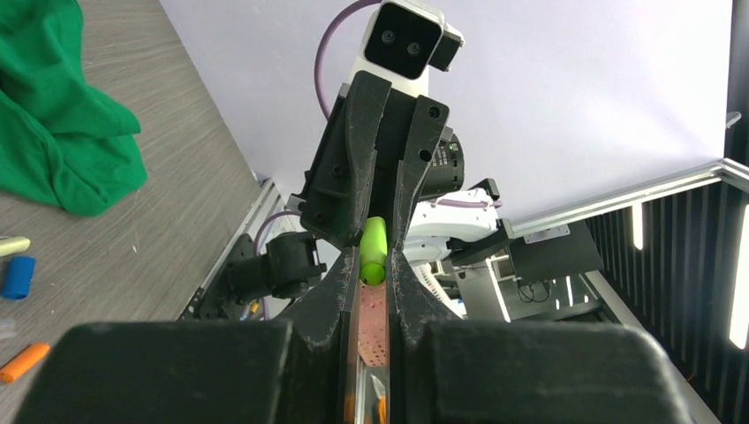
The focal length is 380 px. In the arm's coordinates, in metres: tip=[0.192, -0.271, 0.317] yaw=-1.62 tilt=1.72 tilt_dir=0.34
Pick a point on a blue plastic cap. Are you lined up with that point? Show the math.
Blue plastic cap: at (17, 286)
Going straight down, the gripper lands at: (367, 260)
Offset right in the image ≈ -0.013 m
Offset up in the image ≈ 0.109 m (as if seen from straight overhead; perspective puts the point's pixel below the landing spot)
Image right, in the arm's axes = (cos(yaw), sin(yaw)) = (cos(-1.62), sin(-1.62)) = (-0.049, -0.999)
Image up, in the arm's axes = (-sin(yaw), cos(yaw)) = (0.999, -0.049)
Move = offset right · image right + offset up · image up = -0.013 · (-0.049, -0.999) + 0.109 · (0.999, -0.049) = (0.110, 0.008) m
New position = tip + move = (0.192, -0.271) + (0.110, 0.008) = (0.302, -0.263) m
Length of the move = √(0.110² + 0.008²) = 0.110 m
Lined up (within 0.02 m)? 0.110 ≥ 0.02, so no
